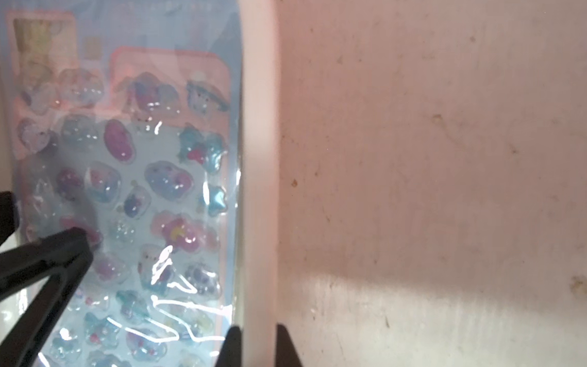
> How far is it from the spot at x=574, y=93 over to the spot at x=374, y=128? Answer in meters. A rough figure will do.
0.06
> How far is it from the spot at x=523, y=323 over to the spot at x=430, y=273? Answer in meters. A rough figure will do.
0.03
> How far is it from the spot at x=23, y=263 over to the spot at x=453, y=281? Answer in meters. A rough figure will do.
0.14
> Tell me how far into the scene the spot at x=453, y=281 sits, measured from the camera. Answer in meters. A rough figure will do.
0.13
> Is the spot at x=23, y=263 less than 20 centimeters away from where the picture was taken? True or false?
true
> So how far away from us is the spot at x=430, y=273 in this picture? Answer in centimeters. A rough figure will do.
13
